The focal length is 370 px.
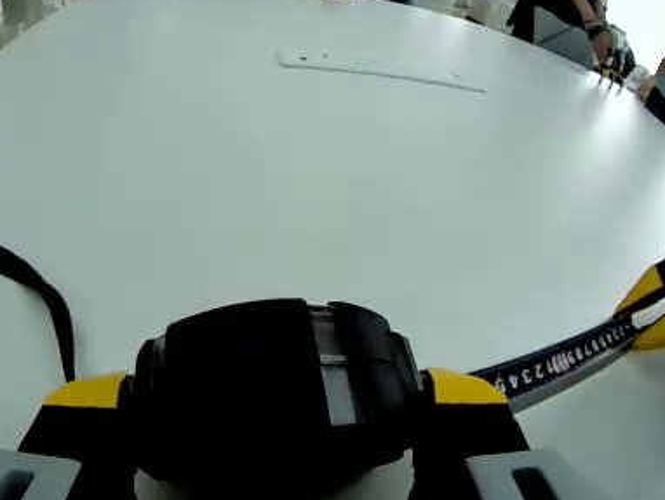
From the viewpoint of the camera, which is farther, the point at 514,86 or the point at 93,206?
the point at 514,86

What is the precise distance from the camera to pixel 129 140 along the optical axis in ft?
0.833

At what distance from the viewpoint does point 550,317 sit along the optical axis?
0.222 metres

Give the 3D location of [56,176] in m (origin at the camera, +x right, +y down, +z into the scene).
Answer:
(-0.202, -0.049, 0.211)

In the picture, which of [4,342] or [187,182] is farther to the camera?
[187,182]

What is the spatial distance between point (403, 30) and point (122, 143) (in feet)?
2.106

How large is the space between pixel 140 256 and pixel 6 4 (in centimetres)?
534.4

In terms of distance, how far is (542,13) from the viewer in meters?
1.015

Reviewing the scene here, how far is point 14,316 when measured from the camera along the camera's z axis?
0.137 m

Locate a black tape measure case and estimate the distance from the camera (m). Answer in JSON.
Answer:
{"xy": [277, 401], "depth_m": 0.075}

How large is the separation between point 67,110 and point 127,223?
0.183m

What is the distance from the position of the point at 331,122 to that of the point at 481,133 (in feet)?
0.603

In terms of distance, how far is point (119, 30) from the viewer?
427 mm

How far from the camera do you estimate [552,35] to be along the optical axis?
1.053 m

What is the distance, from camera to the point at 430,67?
513 millimetres

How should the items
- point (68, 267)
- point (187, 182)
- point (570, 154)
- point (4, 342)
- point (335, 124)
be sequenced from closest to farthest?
point (4, 342) → point (68, 267) → point (187, 182) → point (335, 124) → point (570, 154)

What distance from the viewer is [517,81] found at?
0.607 metres

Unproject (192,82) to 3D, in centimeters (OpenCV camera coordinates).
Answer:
(-14.5, -17.4, 33.5)
